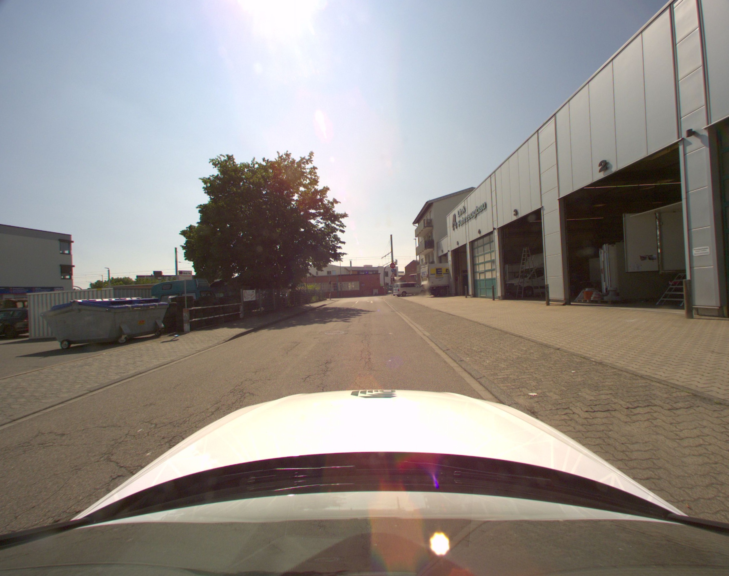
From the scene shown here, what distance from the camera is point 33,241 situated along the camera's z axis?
34772 millimetres

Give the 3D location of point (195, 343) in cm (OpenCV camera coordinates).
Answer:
(-556, 180, 871)

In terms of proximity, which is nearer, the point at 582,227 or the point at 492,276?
the point at 492,276

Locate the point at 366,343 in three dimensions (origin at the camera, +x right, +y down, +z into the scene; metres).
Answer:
(-0.07, 1.54, 7.50)

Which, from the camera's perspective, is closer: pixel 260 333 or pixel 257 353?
pixel 257 353

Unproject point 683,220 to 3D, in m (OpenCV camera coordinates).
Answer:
(8.52, -1.76, 7.40)

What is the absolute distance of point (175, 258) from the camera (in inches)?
1670

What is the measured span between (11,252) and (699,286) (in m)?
57.9

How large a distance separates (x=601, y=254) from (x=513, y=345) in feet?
35.2

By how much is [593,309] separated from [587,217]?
983 inches

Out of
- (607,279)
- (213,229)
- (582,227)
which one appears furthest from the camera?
(582,227)

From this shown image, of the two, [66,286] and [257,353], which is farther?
[66,286]

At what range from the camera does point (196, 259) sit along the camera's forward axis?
19950 mm

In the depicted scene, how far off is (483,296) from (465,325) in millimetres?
13668

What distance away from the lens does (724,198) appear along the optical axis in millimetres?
6768

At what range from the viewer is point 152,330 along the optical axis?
978 centimetres

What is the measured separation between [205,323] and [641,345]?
14.3m

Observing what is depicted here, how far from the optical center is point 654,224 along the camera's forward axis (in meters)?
11.1

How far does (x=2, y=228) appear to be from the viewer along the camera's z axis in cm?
3219

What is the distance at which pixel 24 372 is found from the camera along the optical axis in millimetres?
5607

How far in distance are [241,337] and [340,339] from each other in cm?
413

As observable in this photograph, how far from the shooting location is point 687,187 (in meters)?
7.26

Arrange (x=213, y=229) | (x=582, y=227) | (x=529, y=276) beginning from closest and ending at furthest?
(x=213, y=229) → (x=529, y=276) → (x=582, y=227)
